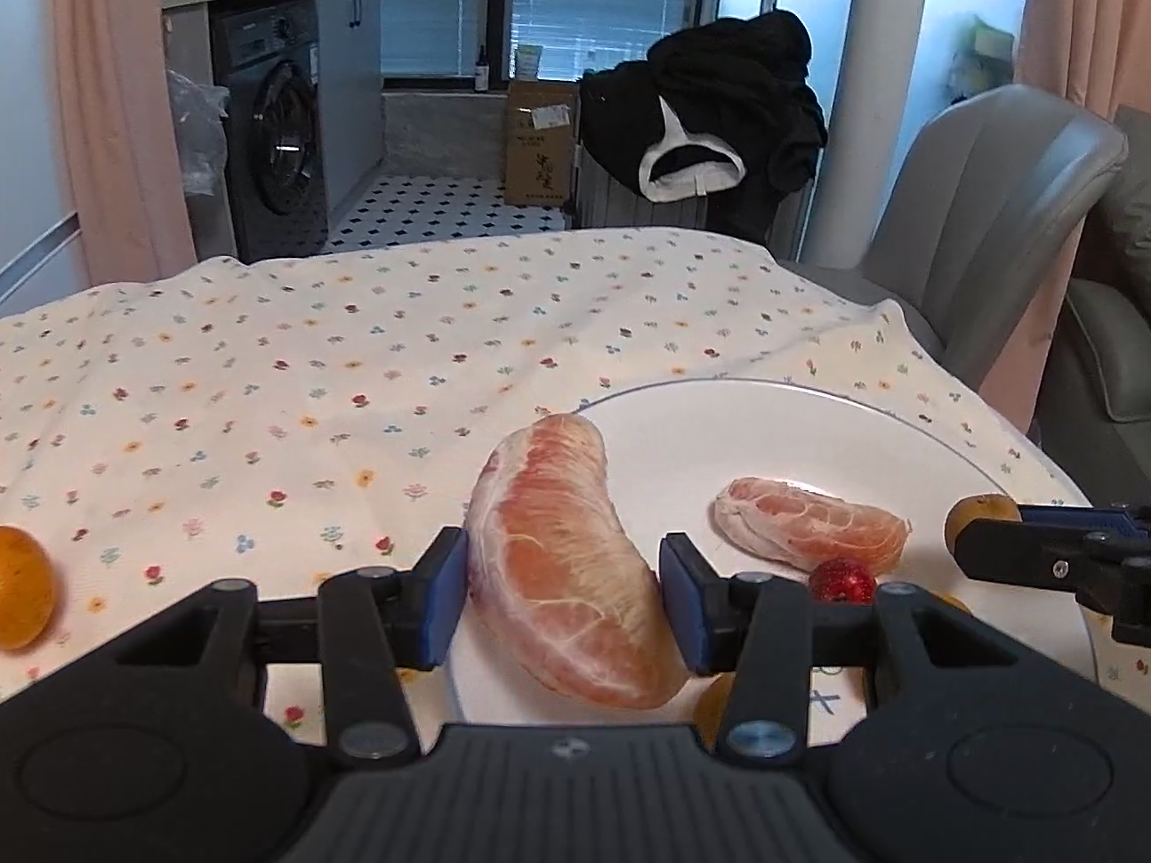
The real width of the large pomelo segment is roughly 38 mm.
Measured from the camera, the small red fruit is 195 mm away.
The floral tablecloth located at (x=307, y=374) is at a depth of 299 mm.
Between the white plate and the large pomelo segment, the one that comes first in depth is the large pomelo segment.
